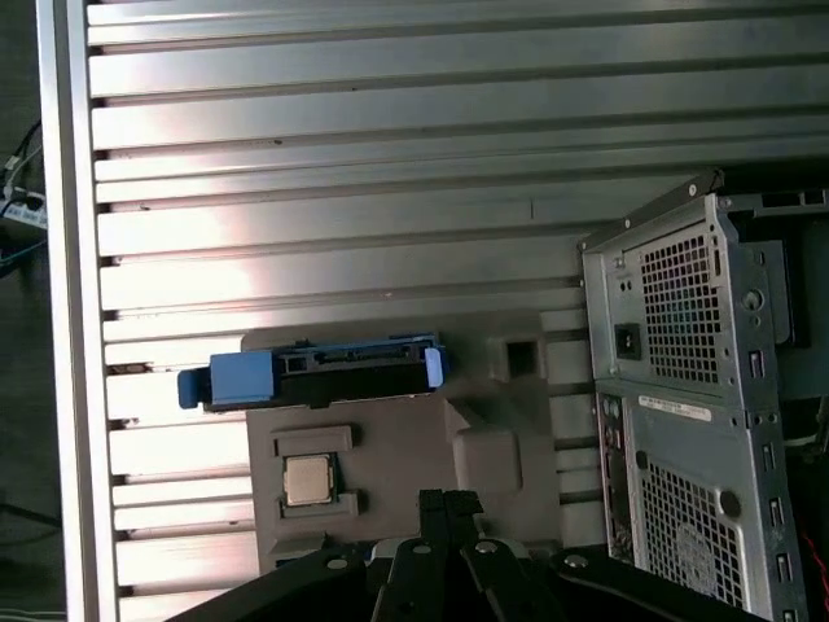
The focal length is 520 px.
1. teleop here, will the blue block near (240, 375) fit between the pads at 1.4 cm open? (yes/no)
No.
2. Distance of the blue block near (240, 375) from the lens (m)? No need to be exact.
It's 0.22 m away.
